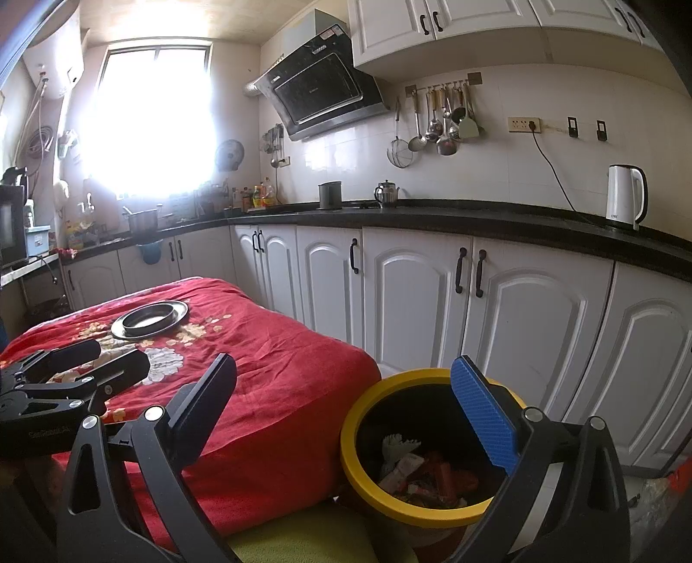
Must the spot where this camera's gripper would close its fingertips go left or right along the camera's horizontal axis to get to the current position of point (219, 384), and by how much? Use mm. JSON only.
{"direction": "left", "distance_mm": 51}

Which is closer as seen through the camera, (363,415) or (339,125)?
(363,415)

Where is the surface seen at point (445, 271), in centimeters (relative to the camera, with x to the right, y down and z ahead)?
(29.0, -3.7, 72.3)

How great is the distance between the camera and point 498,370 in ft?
2.15

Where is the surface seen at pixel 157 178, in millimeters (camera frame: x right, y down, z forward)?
(-1553, -886, 1680)

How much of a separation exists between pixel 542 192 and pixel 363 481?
3.930ft

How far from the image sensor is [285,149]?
6.636ft

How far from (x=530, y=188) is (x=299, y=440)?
1.22 meters

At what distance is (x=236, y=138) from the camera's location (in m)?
2.10

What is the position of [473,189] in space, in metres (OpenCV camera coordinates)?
(0.613, -0.452, 1.094)

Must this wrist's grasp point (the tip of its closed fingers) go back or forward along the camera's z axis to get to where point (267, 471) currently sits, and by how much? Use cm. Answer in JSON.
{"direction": "forward", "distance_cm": 8.3}

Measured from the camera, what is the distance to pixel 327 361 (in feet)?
1.22

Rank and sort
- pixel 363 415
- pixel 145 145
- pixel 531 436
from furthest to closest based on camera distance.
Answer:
pixel 145 145 > pixel 363 415 > pixel 531 436

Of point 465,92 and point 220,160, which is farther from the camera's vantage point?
point 220,160

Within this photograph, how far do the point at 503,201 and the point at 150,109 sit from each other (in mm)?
2703

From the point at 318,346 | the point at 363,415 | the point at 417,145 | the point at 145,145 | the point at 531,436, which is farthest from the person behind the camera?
the point at 145,145

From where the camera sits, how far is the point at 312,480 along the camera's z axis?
24.0cm

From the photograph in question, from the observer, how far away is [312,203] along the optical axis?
64.99 inches

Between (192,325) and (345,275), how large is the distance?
2.131 feet

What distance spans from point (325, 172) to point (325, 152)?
0.485ft

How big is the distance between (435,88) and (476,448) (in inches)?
58.15

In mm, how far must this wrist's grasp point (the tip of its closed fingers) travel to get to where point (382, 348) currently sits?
891

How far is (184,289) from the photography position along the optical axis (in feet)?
2.19

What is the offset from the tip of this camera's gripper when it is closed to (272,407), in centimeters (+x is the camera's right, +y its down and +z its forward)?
(-8.4, 10.6, 14.8)

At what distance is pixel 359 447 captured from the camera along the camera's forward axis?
0.33 metres

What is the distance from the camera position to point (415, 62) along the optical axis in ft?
2.96
